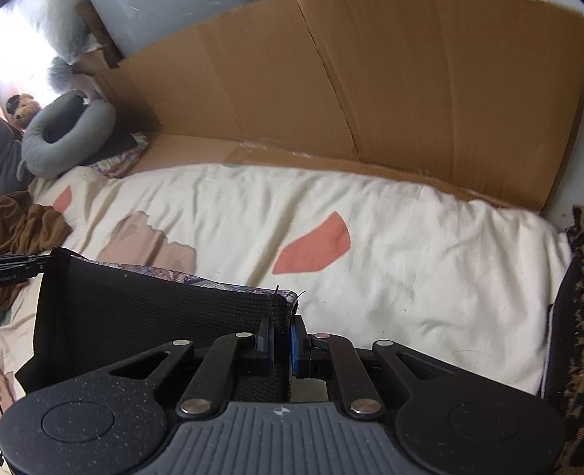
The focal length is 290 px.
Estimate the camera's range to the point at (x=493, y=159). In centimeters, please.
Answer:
21
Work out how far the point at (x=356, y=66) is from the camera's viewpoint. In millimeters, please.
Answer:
226
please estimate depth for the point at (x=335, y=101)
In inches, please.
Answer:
11
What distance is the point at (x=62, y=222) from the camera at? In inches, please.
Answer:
17
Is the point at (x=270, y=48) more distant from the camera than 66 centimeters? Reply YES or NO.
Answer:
NO.
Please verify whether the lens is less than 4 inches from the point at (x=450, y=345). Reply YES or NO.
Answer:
NO.
